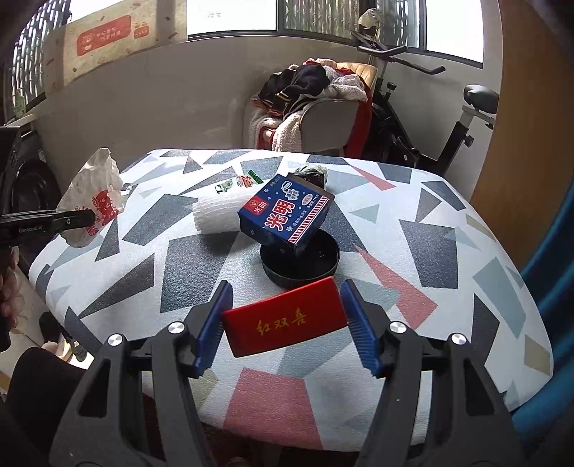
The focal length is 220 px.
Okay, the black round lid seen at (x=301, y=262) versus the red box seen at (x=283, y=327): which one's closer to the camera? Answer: red box
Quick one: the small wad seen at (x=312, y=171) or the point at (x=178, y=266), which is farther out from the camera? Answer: small wad seen at (x=312, y=171)
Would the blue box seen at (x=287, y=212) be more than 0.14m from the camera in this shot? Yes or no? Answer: Yes.
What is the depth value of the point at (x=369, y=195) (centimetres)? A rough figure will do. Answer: 40
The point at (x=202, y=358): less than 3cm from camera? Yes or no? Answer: No.
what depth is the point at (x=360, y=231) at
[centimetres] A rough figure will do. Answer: 31
